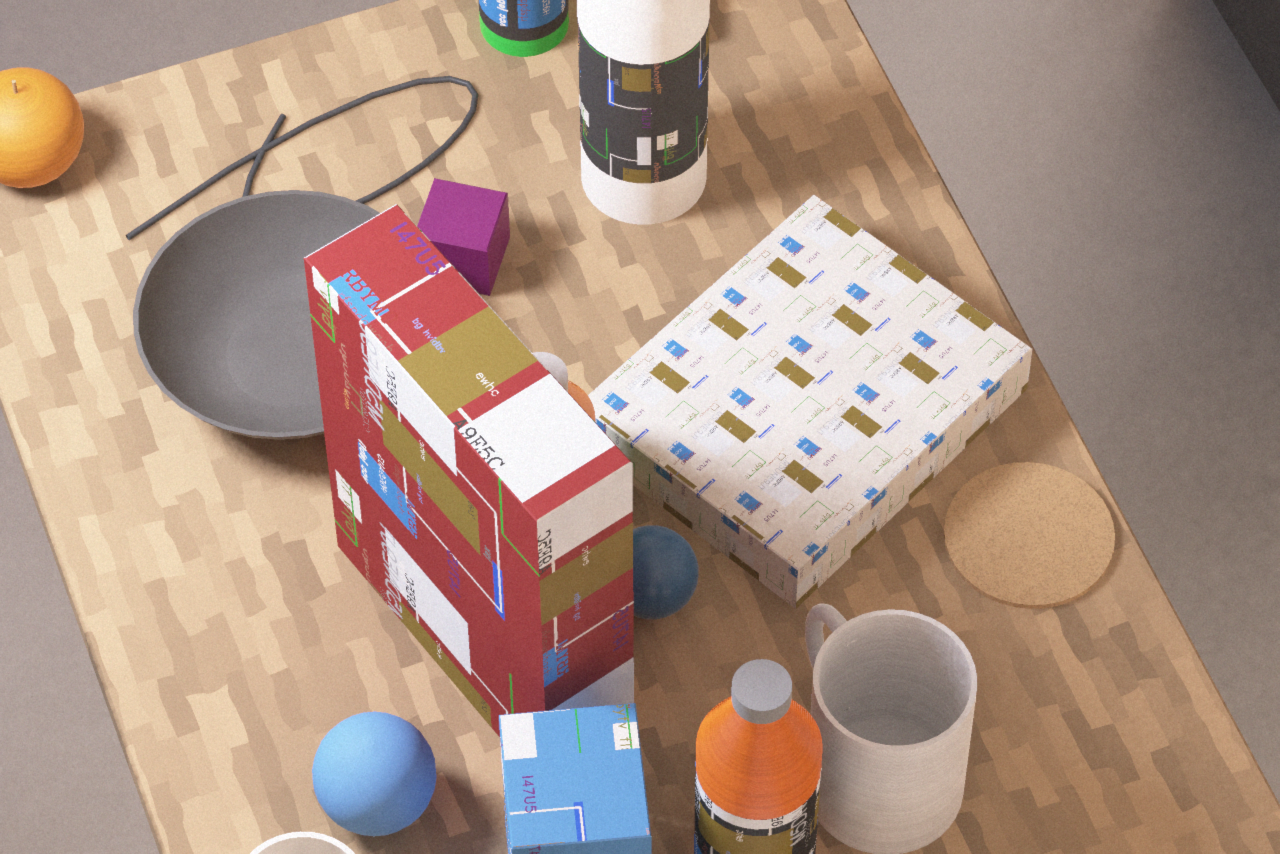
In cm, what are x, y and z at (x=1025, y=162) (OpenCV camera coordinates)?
(34.8, -23.9, 363.5)

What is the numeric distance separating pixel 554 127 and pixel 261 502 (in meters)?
0.320

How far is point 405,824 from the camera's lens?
2154 millimetres

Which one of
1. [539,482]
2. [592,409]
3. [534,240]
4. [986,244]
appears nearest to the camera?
[539,482]

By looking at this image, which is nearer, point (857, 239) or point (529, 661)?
point (529, 661)

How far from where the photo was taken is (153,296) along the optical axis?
92.18 inches

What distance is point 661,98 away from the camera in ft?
7.613

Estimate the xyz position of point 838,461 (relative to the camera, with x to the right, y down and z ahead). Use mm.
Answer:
(112, 19, 2269)

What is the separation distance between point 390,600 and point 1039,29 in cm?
162.3

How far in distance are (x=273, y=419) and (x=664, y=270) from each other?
0.253m

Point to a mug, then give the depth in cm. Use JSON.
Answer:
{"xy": [896, 704], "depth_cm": 220.4}

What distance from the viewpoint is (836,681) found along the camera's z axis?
2.163 meters

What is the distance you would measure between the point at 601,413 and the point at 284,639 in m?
0.221

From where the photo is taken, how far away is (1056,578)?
226.9cm

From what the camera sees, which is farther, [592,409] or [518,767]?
[592,409]

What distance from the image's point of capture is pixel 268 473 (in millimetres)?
2315

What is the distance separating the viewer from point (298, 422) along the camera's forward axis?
2.326 meters

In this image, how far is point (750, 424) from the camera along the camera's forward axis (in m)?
2.283
